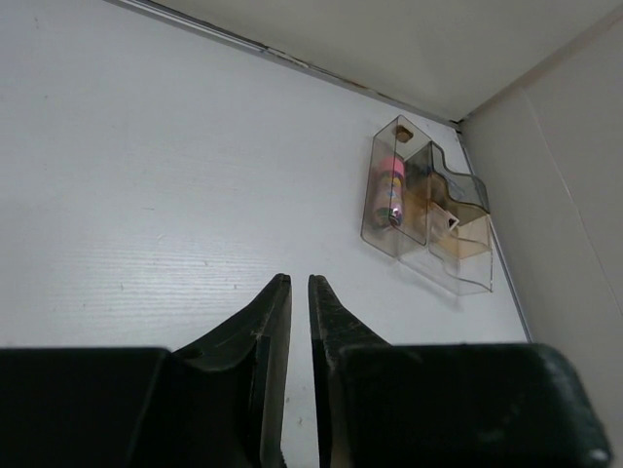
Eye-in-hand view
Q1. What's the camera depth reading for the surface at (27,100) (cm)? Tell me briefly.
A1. Roughly 36.6 cm.

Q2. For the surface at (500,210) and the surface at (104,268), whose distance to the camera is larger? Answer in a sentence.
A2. I think the surface at (500,210).

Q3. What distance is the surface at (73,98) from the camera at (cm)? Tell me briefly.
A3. Depth: 39.3 cm.

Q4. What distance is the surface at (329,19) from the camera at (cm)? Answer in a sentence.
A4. It's roughly 59.0 cm from the lens.

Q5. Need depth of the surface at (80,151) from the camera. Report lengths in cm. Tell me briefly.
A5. Depth: 37.7 cm.

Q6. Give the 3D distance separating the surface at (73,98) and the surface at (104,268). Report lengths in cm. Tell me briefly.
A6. roughly 18.7 cm

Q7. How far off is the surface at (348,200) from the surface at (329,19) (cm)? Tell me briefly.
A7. About 28.3 cm.

